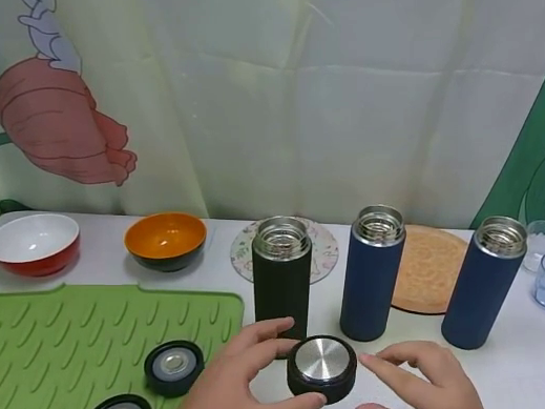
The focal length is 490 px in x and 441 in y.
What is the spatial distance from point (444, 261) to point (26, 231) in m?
0.63

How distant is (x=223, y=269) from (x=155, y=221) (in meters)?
0.13

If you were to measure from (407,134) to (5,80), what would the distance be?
23.20 inches

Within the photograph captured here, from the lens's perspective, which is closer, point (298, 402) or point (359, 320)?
point (298, 402)

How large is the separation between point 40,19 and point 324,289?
562mm

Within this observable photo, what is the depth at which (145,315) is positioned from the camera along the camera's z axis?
707mm

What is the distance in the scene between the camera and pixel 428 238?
830mm

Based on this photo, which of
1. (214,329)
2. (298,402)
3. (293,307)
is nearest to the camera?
(298,402)

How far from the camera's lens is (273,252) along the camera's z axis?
540mm

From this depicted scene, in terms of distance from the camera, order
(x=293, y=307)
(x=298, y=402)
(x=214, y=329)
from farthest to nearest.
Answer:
(x=214, y=329)
(x=293, y=307)
(x=298, y=402)

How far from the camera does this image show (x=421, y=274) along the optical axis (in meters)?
0.75

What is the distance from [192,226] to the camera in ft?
2.57

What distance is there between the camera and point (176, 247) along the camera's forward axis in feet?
2.57

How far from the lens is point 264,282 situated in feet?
1.91

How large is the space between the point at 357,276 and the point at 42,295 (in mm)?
441

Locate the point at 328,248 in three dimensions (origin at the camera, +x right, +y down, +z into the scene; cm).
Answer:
(9.2, 8.1, 81.1)

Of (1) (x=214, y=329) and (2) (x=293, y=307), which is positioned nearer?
(2) (x=293, y=307)

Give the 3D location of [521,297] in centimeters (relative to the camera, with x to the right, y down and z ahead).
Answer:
(37.9, 15.9, 69.8)

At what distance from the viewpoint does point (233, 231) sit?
0.85 m

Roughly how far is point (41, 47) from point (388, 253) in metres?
0.55

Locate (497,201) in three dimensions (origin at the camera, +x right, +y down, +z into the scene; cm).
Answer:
(39.4, -0.5, 81.3)

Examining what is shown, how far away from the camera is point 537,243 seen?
0.74 meters

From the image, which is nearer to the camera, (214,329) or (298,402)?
(298,402)
